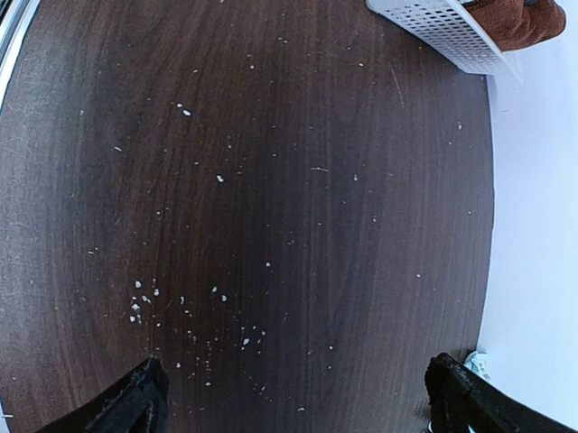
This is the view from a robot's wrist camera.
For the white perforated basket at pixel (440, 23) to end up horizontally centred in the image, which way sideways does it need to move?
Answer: left
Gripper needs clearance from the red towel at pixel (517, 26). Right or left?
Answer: left
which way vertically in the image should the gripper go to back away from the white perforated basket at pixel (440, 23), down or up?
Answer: down
